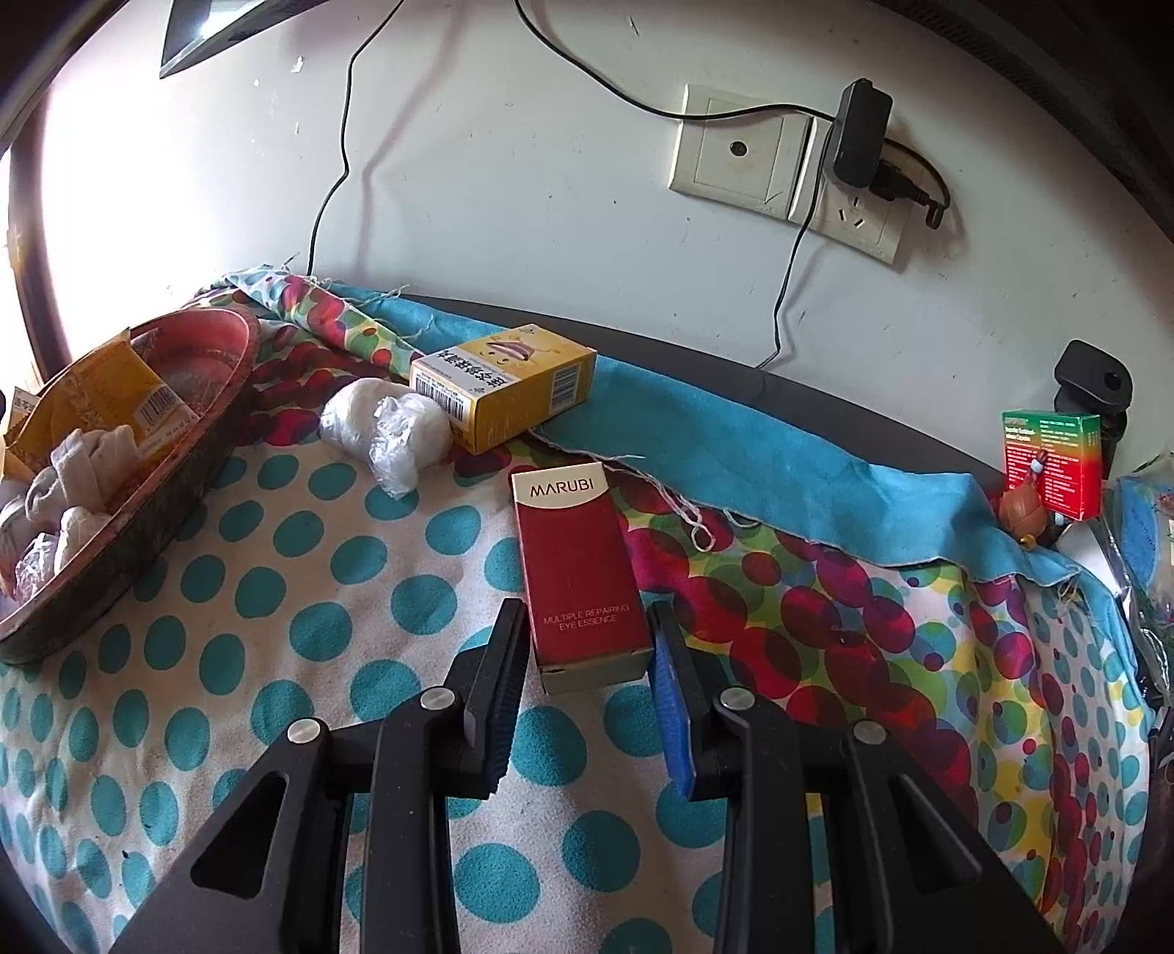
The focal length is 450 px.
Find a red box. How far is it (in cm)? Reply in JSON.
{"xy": [588, 627], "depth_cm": 10.3}
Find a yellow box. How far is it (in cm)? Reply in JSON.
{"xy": [507, 382], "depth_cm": 19.3}
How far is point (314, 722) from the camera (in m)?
0.065
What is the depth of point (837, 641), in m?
0.156
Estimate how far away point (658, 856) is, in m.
0.098
